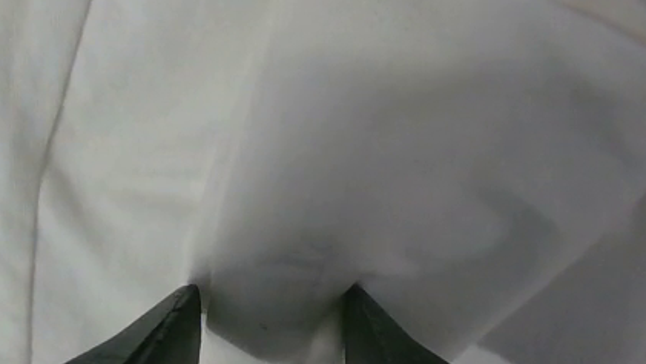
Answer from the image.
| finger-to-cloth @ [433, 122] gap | 59 mm |
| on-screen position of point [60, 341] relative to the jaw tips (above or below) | below |
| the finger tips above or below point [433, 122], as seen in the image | below |
